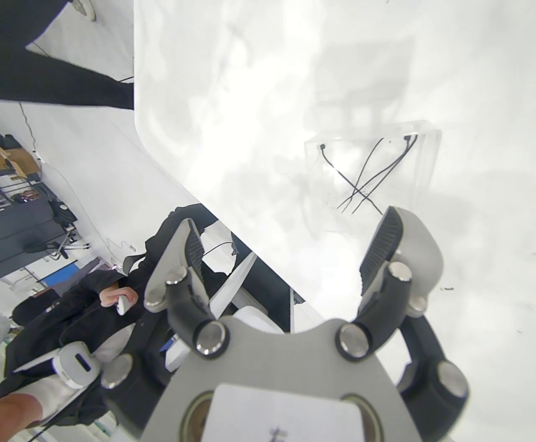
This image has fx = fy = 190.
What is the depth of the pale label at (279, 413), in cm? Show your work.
True span ≈ 3.4 cm
Endpoints: (208, 413), (361, 413)
Apparent span = 361 − 208 = 153 px
Depth = focal length × true span ÷ apparent span = 190 × 3.4 ÷ 153 = 4.2 cm
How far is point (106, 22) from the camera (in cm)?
103.5
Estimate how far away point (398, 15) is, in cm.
12.4
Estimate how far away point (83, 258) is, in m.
3.910
